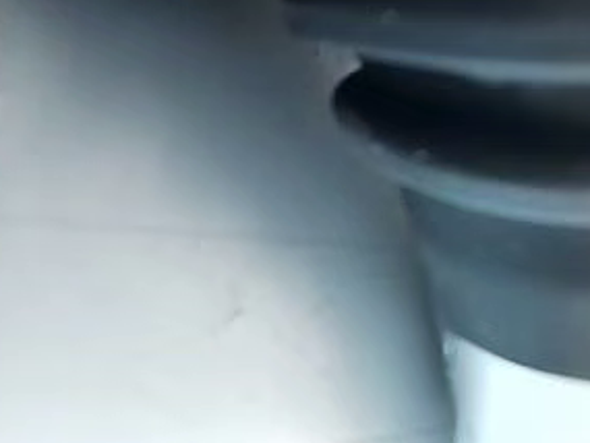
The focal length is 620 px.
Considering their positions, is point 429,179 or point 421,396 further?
point 421,396

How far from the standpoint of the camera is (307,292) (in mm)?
78

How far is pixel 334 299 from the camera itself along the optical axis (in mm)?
79

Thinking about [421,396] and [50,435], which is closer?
[50,435]

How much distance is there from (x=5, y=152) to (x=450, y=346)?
0.057m

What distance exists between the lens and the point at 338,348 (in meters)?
0.079

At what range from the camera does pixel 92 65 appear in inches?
2.70

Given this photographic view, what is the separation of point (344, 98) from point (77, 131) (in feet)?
0.099

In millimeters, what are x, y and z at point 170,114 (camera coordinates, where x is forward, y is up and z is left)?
(72, 13, 14)

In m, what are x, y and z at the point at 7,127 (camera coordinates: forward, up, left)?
(0.064, 0.010, 0.031)

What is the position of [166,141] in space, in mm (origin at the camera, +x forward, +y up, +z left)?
(71, 9, 15)

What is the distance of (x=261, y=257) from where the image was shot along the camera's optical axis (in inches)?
2.96

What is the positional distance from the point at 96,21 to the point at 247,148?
24mm

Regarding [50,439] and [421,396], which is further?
[421,396]

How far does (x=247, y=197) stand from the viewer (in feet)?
0.245

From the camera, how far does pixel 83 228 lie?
6.7 cm

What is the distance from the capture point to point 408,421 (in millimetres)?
83

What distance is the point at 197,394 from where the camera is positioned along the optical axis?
7.1 centimetres

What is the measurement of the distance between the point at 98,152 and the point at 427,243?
0.039 m
